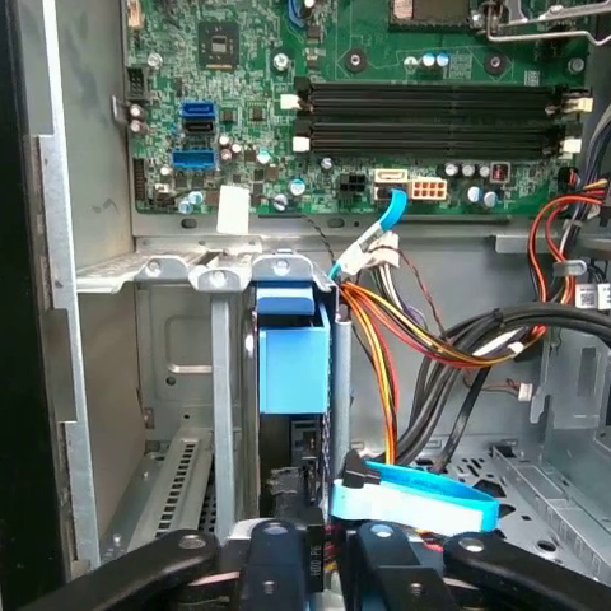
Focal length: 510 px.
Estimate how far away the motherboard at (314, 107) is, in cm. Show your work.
Actual size ≈ 24.1 cm
Endpoints: (127, 107), (589, 107)
Size in pixels = 589 - 127 = 462 px
Depth = focal length * actual size / size in pixels = 510 * 24.1 / 462 = 26.6 cm
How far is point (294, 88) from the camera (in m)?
0.258
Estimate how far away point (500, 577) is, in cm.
9.6
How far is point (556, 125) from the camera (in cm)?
26.8
